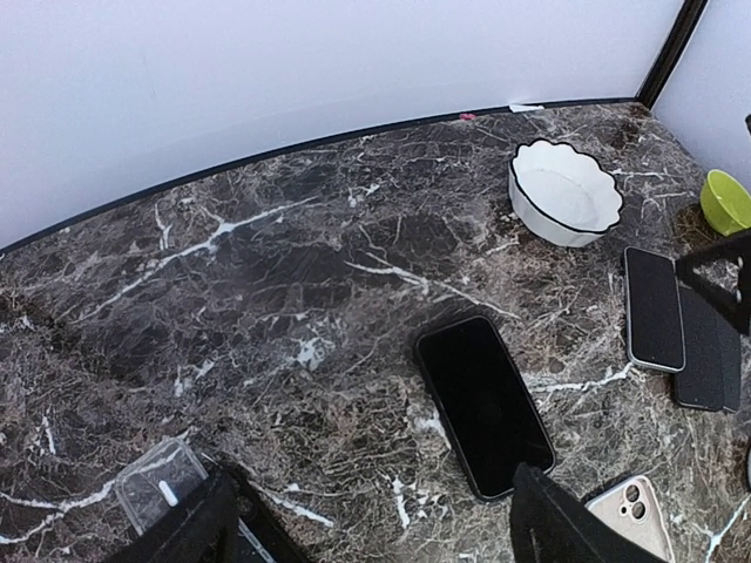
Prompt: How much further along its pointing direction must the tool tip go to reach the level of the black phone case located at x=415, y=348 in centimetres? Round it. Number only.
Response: 21

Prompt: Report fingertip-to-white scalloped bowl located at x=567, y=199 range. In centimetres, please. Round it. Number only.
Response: 43

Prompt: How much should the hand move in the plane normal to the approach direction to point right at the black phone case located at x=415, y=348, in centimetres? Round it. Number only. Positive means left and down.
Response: -4, 10

